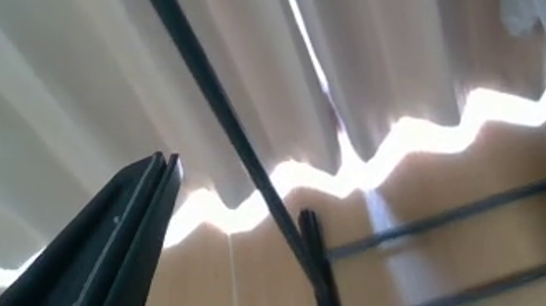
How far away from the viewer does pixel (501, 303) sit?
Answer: 79.8 cm
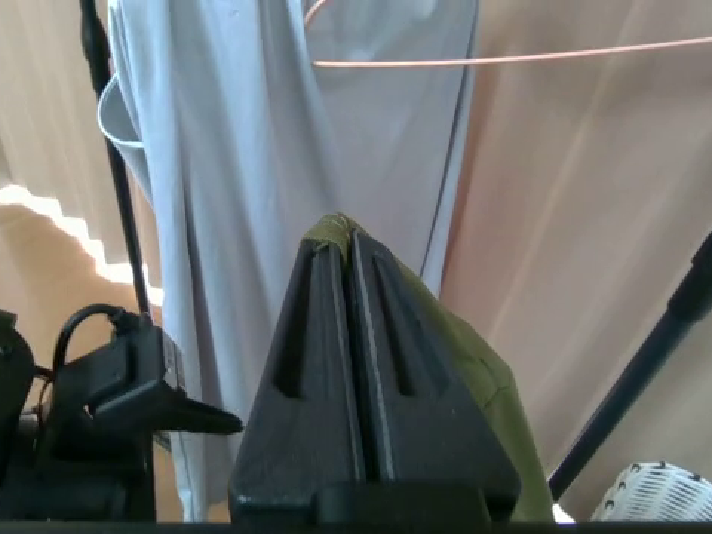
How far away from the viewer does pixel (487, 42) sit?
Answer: 63.2 cm
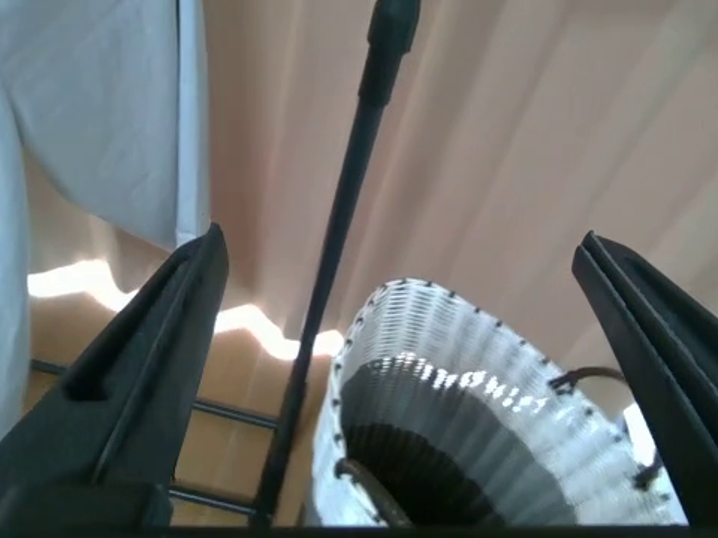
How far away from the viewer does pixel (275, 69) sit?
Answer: 66.0 cm
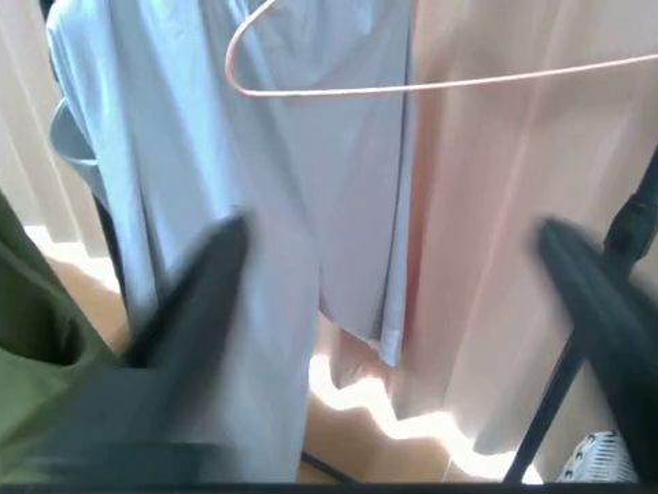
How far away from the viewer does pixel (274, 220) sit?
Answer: 47.7 cm
